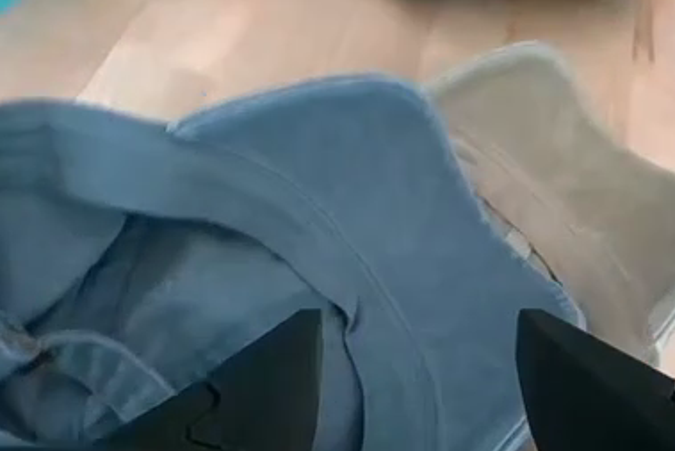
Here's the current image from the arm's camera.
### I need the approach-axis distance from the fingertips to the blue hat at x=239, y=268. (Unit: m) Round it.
0.11 m

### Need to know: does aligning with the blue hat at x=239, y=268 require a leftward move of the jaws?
yep

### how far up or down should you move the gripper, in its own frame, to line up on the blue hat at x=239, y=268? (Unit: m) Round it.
down 0.03 m

